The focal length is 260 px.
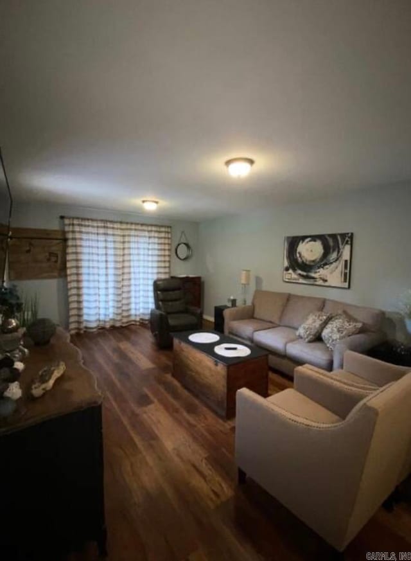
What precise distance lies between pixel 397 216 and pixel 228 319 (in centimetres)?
254

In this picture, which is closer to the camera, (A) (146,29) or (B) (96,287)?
(A) (146,29)

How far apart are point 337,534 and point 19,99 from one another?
273 centimetres

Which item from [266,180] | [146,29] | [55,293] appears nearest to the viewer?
[146,29]

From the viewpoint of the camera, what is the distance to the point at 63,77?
128cm

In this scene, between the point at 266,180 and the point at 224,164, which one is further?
the point at 266,180

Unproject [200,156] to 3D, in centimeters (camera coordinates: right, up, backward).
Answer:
(-4, 107, -220)

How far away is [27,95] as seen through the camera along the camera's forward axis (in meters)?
1.42

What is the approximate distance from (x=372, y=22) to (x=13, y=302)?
6.64 ft

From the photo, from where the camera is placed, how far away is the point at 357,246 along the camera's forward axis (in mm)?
3311

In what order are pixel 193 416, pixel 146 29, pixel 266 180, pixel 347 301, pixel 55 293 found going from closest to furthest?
1. pixel 146 29
2. pixel 193 416
3. pixel 266 180
4. pixel 347 301
5. pixel 55 293

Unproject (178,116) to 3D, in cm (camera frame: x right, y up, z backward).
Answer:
(-17, 102, -159)

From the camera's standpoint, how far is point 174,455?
1.87m

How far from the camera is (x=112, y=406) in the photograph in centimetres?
247

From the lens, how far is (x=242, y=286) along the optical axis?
5062mm

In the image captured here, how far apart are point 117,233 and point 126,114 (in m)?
3.55

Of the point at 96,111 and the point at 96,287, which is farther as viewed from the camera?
the point at 96,287

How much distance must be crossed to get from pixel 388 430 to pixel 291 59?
5.49ft

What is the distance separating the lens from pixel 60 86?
1343 mm

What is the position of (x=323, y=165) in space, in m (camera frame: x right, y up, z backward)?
(1.11, 1.07, -2.38)

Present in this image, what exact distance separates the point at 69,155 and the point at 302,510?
9.69 ft

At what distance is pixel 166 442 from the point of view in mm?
2004

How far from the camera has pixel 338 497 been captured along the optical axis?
43.7 inches
